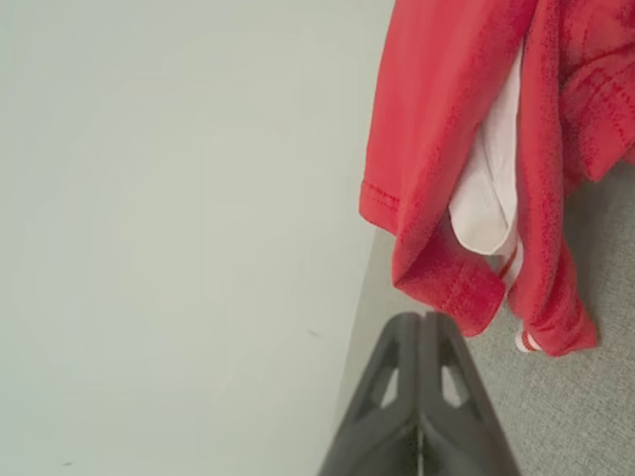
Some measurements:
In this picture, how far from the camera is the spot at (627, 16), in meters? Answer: 0.156 m
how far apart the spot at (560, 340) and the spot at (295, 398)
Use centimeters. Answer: 52.5 cm
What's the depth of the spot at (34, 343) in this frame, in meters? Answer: 0.639 m
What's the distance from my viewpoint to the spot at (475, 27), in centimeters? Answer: 18.1 cm
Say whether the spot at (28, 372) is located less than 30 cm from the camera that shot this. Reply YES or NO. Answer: NO
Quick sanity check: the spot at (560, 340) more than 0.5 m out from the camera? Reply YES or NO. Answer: NO
